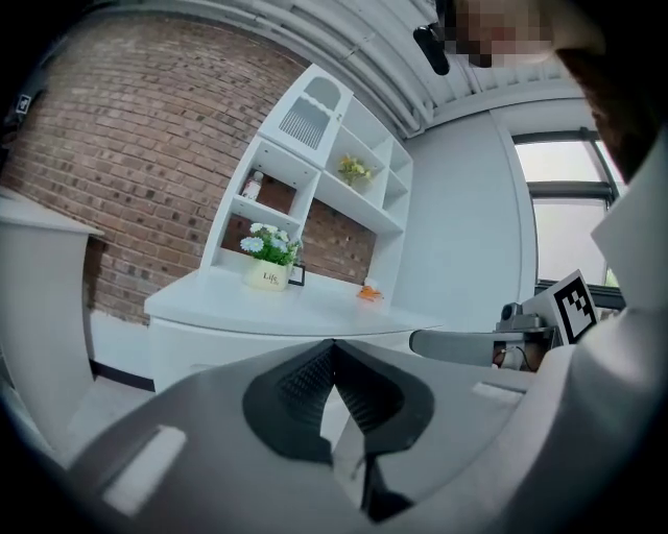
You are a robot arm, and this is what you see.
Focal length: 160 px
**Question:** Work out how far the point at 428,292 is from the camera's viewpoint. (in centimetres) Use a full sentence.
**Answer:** The range from the camera to the point at 428,292 is 111.5 cm.

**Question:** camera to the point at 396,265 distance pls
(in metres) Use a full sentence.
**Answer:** Seen from the camera, the point at 396,265 lies at a depth of 1.009 m.

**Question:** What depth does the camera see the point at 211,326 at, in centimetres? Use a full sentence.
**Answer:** The point at 211,326 sits 14.7 cm from the camera.

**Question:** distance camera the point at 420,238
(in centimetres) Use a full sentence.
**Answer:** Seen from the camera, the point at 420,238 lies at a depth of 127.3 cm.

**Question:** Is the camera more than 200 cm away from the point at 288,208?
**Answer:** no

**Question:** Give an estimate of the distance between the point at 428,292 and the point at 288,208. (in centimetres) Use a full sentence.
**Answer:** A straight line from the point at 428,292 to the point at 288,208 would be 116.3 cm long.

